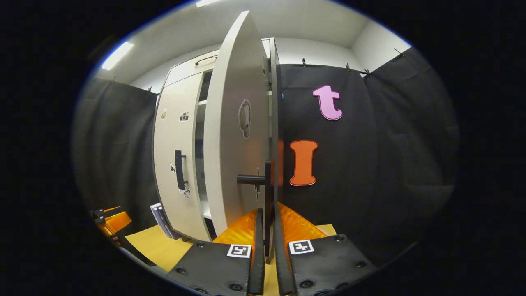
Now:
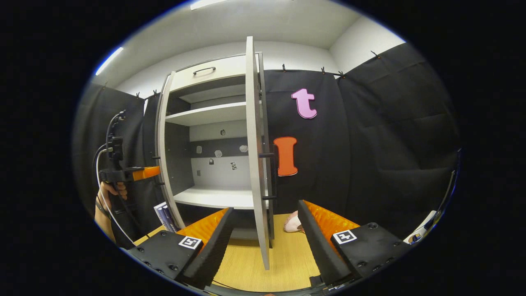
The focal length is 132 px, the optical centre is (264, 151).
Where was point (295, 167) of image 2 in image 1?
[313, 176]
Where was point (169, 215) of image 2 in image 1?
[164, 216]
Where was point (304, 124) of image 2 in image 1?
[327, 126]
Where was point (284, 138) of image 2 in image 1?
[302, 142]
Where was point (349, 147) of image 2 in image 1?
[376, 157]
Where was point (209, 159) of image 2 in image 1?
hidden
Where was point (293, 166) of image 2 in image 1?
[311, 175]
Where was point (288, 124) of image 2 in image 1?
[308, 125]
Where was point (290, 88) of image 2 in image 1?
[311, 84]
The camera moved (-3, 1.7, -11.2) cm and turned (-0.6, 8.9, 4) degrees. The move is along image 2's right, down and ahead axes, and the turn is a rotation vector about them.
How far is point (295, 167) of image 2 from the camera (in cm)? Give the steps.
Same point in image 1: (313, 176)
Lens distortion: too large to triangulate
Depth by eye ≈ 76.3 cm
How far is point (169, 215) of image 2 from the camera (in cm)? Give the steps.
Same point in image 1: (164, 216)
Lens distortion: too large to triangulate
Depth by eye ≈ 44.5 cm
